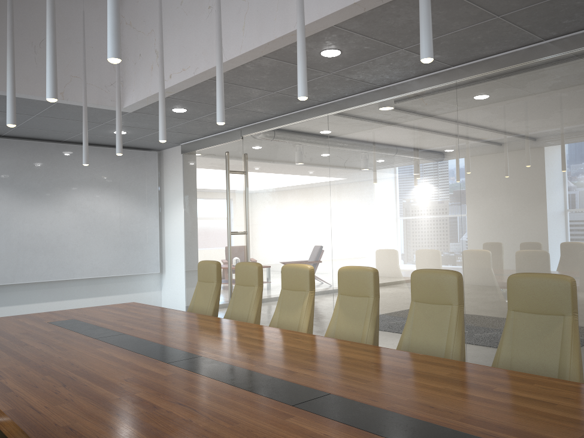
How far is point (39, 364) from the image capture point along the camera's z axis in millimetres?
3518

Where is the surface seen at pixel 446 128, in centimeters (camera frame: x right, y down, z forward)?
(174, -102, 598)

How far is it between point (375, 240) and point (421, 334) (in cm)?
277

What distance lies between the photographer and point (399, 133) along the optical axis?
21.2 ft

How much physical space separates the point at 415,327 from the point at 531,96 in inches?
108

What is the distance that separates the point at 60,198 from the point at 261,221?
3871 mm

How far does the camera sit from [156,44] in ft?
21.5

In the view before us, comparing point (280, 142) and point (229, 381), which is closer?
point (229, 381)

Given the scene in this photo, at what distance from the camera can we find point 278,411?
8.03 ft

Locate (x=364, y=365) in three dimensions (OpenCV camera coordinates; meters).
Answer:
(0.44, 0.89, 3.24)

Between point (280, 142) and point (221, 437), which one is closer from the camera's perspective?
point (221, 437)

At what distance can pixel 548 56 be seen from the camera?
16.8 ft

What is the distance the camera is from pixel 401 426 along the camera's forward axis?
2.22m

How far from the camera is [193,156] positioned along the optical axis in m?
10.1

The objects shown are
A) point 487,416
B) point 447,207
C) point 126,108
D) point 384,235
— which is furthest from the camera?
point 126,108

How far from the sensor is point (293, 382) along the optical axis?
2918 mm

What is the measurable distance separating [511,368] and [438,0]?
9.14ft

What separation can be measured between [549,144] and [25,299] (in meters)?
8.58

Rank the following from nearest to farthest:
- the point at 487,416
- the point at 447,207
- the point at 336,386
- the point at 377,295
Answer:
the point at 487,416 → the point at 336,386 → the point at 377,295 → the point at 447,207

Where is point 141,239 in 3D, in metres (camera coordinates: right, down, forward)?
(-3.01, 0.41, 10.59)

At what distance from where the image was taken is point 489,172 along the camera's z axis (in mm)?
5596

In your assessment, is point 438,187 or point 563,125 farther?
point 438,187

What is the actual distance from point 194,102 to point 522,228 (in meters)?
4.39
